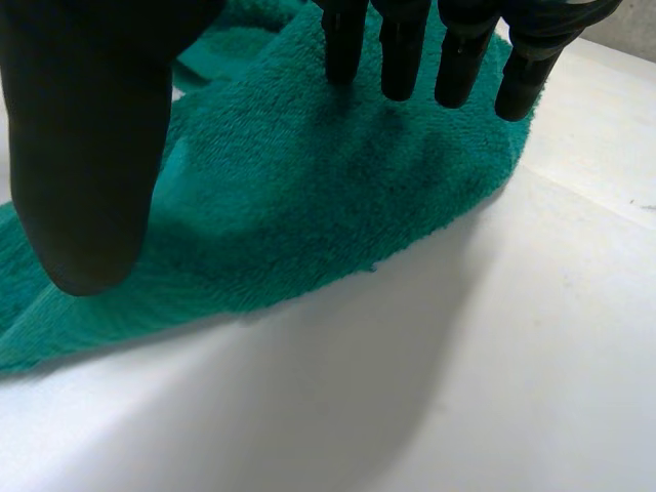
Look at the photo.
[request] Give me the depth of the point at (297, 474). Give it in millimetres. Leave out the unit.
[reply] 228
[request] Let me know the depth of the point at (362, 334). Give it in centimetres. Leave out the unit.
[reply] 26.8
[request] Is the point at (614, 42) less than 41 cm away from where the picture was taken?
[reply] Nope
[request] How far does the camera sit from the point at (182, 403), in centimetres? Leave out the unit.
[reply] 24.7
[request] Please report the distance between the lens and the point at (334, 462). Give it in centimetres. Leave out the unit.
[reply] 23.0
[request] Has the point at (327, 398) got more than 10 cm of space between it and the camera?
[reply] Yep
